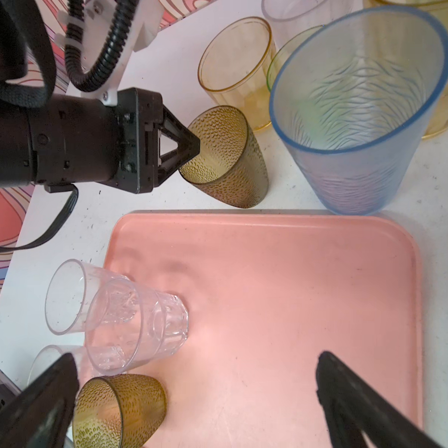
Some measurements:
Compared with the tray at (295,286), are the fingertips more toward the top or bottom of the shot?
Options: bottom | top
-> bottom
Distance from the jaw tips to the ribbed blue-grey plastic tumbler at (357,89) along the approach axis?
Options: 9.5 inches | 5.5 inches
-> 5.5 inches
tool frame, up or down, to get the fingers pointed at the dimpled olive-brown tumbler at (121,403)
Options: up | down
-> down
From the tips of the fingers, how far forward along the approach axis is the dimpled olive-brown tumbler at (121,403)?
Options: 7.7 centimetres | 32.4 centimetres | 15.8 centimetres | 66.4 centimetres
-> 7.7 centimetres
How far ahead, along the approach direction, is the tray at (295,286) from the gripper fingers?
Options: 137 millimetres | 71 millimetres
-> 137 millimetres
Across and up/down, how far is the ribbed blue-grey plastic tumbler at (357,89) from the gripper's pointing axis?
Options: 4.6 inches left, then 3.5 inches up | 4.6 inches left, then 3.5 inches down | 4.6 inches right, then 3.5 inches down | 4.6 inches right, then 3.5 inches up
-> 4.6 inches right, then 3.5 inches up
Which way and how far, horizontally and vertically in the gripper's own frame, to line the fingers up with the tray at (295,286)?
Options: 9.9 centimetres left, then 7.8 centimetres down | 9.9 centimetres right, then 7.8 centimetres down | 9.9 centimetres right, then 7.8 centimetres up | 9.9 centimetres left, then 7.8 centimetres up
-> 9.9 centimetres right, then 7.8 centimetres down
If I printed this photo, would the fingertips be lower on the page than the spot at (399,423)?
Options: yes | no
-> no
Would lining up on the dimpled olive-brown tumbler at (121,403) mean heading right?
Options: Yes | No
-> No
